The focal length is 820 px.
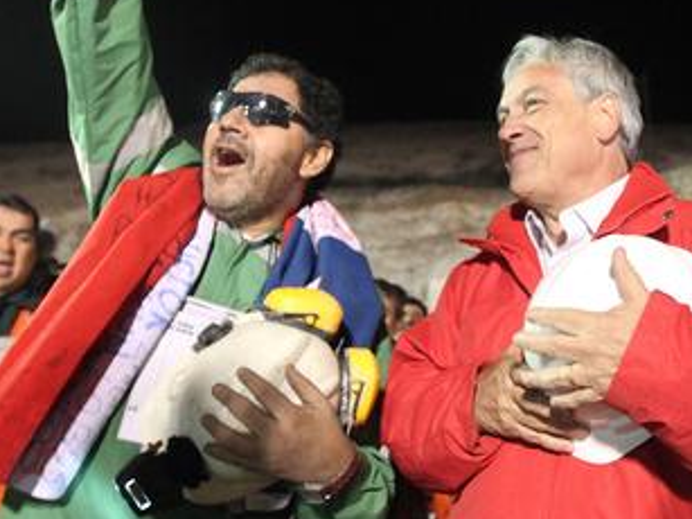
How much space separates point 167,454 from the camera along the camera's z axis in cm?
192

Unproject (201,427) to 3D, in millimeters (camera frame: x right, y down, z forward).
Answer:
(-330, 375, 1906)

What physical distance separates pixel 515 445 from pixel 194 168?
1262mm

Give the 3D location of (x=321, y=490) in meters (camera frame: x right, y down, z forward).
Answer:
(-0.06, 0.52, 1.94)

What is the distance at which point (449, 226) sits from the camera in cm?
1111

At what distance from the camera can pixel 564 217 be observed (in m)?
2.09

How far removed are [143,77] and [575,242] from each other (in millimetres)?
1332

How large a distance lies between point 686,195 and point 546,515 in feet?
35.2

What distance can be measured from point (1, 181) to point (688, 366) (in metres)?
14.4

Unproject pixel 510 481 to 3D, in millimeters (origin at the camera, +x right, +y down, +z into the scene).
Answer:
(350, 471, 1875)

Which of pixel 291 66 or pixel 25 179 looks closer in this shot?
pixel 291 66

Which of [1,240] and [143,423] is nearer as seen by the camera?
[143,423]

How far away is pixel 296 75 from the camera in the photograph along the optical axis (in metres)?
2.57

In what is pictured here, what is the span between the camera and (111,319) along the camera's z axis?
217 cm

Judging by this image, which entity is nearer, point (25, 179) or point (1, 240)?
point (1, 240)

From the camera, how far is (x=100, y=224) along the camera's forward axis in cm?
228

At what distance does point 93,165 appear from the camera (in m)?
2.44

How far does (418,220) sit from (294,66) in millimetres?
8729

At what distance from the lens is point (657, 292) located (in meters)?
1.59

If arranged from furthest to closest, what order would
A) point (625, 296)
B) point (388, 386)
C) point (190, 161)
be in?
1. point (190, 161)
2. point (388, 386)
3. point (625, 296)

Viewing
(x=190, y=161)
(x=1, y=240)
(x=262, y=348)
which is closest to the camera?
(x=262, y=348)

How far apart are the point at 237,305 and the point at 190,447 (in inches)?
21.6

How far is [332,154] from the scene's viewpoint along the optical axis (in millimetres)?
2677
